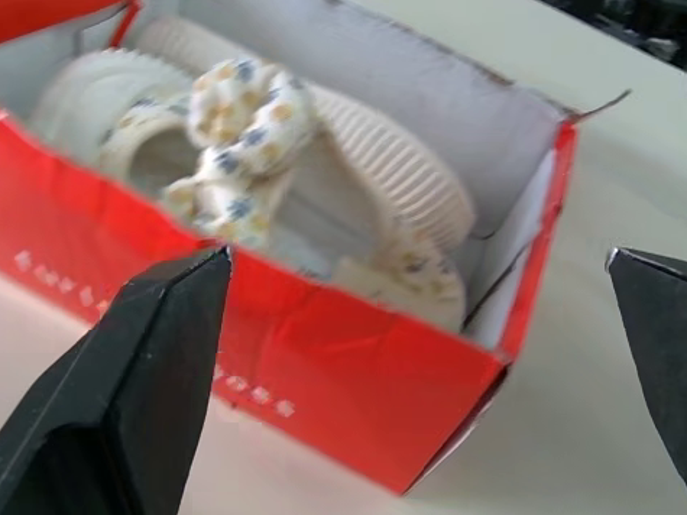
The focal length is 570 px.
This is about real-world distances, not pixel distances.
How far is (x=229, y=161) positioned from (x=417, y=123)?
12.5 cm

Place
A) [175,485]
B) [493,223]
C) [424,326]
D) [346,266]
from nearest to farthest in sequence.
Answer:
[175,485] → [424,326] → [346,266] → [493,223]

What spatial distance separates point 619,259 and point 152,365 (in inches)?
3.05

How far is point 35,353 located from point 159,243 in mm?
63

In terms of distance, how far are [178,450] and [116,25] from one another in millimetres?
223

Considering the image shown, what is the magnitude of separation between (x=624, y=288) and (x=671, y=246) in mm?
287

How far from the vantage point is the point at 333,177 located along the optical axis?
20.4cm

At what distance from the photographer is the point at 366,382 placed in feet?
0.492

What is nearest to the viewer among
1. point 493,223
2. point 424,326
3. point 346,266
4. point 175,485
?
point 175,485

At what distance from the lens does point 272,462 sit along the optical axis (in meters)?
0.177

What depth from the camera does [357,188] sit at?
20.4 centimetres

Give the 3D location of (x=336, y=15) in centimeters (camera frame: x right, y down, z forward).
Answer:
(-0.3, -10.8, 25.2)

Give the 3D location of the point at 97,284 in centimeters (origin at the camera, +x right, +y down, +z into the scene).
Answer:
(-7.3, 0.8, 17.4)

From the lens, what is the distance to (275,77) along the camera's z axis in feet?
0.571

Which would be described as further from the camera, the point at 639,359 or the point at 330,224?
the point at 330,224

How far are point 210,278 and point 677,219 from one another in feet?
1.198

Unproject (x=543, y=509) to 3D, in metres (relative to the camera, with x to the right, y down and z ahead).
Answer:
(0.067, 0.084, 0.189)

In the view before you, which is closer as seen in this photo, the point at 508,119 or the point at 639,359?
the point at 639,359

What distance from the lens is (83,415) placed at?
61 millimetres

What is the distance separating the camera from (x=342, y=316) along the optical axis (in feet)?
0.452

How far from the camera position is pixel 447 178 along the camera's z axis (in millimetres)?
225

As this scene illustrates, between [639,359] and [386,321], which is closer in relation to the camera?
[639,359]

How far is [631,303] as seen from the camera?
3.68 inches
